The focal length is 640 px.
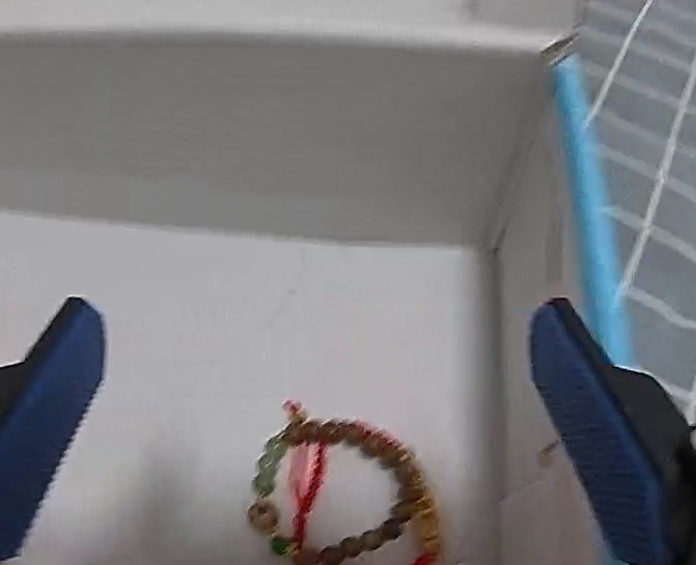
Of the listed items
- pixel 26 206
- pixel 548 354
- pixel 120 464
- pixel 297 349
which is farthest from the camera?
pixel 26 206

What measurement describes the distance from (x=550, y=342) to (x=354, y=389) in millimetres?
154

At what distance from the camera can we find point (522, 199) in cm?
23.2

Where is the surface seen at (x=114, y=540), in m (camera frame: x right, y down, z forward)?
(-0.087, 0.105, 0.224)

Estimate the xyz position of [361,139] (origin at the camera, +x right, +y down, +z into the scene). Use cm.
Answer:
(0.5, -5.1, 22.6)

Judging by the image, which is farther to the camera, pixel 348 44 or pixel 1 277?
pixel 1 277

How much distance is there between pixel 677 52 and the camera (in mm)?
367

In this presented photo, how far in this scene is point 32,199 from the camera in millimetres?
280

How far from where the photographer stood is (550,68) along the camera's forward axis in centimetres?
18.6

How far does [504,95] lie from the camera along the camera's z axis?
0.200 m

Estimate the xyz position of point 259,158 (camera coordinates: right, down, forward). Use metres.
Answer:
(-0.034, -0.047, 0.240)

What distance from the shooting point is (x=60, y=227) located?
0.952 feet

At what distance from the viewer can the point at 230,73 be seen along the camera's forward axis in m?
0.202

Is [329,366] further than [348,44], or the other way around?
[329,366]

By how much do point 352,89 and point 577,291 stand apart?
0.327ft

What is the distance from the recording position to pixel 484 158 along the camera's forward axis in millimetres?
230

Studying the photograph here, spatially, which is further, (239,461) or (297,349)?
(297,349)

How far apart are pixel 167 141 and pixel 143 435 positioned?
118 mm

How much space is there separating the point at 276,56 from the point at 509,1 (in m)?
0.147

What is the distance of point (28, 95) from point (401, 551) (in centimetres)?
22.2

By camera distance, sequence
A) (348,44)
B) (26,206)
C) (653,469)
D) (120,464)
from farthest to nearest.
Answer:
(26,206), (120,464), (348,44), (653,469)

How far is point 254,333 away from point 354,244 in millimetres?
60

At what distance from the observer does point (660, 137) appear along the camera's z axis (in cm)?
32.5
